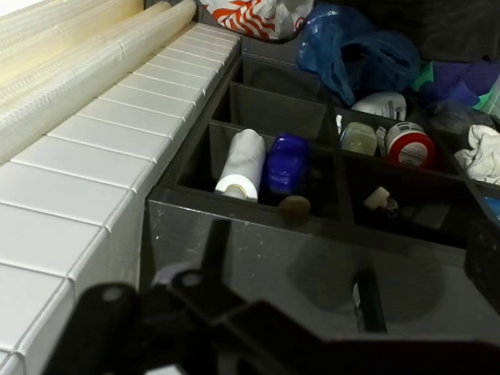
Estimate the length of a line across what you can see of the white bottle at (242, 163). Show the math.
Physical span ~ 6.1 cm
Edges: (227, 160), (262, 168)
Span in pixels = sqrt((262 - 227)**2 + (168 - 160)**2) = 36 px
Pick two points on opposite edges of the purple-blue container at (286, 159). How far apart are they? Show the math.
Physical span ~ 11.5 cm
Edges: (279, 193), (292, 134)
Span in pixels = sqrt((292 - 279)**2 + (193 - 134)**2) = 60 px
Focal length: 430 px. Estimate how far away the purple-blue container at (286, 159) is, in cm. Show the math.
Distance from the camera = focal length * physical span / span in pixels = 430 * 11.5 / 60 = 82.4 cm
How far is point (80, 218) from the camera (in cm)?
42.8
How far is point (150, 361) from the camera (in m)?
0.11
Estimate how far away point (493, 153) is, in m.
1.01
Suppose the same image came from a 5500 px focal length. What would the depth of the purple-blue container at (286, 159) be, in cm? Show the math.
Distance from the camera = focal length * physical span / span in pixels = 5500 * 11.5 / 60 = 1054.2 cm
